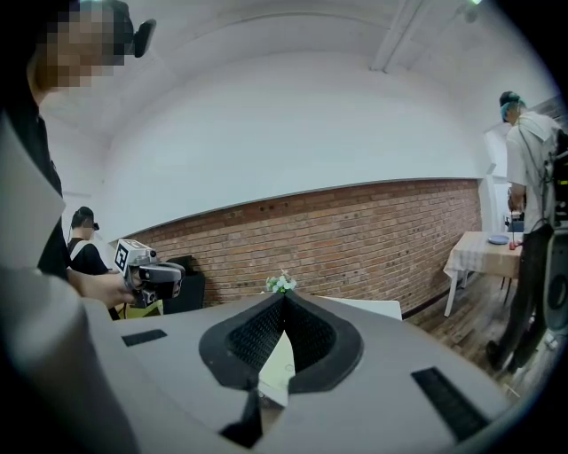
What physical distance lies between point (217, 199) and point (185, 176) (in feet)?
1.250

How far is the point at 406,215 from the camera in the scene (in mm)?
983

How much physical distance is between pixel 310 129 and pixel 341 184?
473 mm

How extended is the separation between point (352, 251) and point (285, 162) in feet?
2.826

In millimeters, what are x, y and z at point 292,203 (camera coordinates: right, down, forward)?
(60, -187, 1031)

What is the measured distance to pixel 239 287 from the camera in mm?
1079

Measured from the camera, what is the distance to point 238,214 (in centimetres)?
105.5

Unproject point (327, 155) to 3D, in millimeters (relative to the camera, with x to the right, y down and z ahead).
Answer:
(300, -512, 865)

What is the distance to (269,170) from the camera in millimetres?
885

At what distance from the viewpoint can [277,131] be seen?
34.07 inches

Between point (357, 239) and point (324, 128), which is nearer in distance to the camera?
point (324, 128)

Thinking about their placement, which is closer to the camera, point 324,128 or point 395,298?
point 324,128

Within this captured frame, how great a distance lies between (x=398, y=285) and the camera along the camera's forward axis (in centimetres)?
101.0

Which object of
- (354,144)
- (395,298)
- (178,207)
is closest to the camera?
(354,144)

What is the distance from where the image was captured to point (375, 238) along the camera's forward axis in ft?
3.306

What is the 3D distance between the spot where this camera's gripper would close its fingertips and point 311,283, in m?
1.049

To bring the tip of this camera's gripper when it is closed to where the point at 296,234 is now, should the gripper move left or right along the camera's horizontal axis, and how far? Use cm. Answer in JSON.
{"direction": "right", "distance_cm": 10.1}

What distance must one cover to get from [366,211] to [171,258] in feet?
5.997

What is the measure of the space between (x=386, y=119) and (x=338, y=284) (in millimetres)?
1519

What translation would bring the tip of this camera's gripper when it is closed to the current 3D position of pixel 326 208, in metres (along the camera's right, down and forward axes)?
(0.331, -0.200, 0.914)

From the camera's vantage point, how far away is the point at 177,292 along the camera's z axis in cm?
26.6

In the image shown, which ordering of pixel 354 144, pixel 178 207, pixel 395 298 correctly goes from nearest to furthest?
pixel 354 144
pixel 178 207
pixel 395 298

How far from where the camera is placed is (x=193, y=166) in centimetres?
90.0

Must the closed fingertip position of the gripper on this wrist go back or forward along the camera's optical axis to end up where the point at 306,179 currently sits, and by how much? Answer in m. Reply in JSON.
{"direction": "forward", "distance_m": 0.774}

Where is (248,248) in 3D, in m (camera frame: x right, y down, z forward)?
(-0.290, 0.173, 1.062)

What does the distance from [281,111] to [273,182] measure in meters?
0.599
